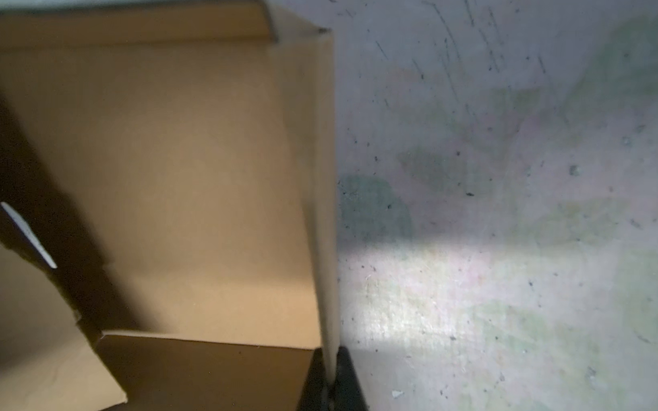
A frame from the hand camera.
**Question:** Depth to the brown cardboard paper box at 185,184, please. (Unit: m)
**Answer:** 0.114 m.

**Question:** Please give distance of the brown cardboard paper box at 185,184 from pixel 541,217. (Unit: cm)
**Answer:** 15.7 cm.

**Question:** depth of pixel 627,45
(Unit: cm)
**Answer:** 10.9 cm.

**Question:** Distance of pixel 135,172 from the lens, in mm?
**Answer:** 112 mm.

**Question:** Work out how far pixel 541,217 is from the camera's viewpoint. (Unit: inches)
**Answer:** 4.9 in.

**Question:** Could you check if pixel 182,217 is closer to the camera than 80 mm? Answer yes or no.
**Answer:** No.

